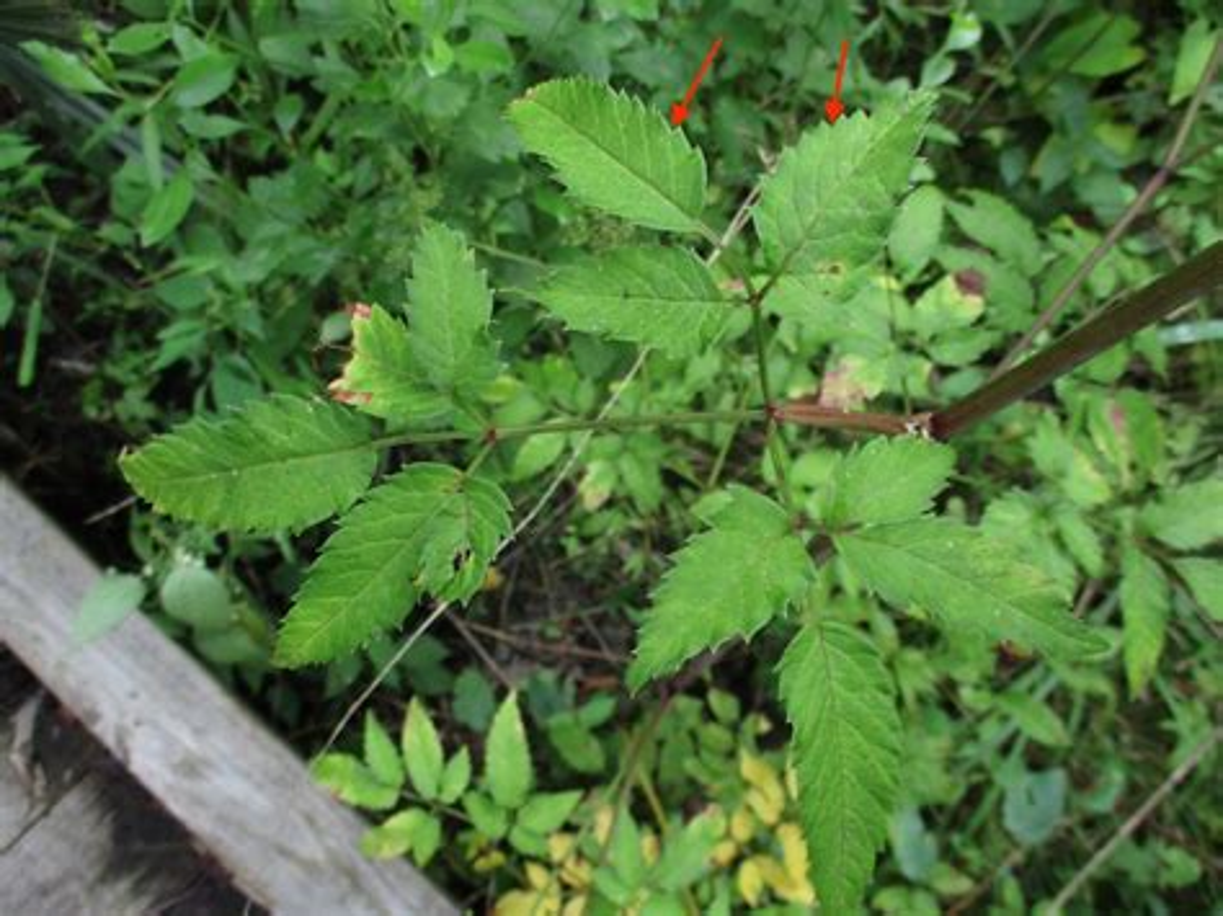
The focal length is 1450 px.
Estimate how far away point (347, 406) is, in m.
0.414
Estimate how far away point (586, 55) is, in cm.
54.6
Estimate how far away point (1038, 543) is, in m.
0.561
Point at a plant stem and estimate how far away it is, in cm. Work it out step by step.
Location: (571, 429)
Endpoints: (370, 445), (762, 414)
Apparent size = sqrt((762 - 370)^2 + (445 - 414)^2) = 393 px
True size ≈ 11.4 cm
Distance = focal length * true size / apparent size = 1450 * 11.4 / 393 = 42.1 cm
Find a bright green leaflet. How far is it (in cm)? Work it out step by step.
Location: (968, 584)
Endpoints: (839, 535), (1105, 643)
Apparent size = sqrt((1105 - 839)^2 + (643 - 535)^2) = 287 px
True size ≈ 7.7 cm
Distance = focal length * true size / apparent size = 1450 * 7.7 / 287 = 38.9 cm
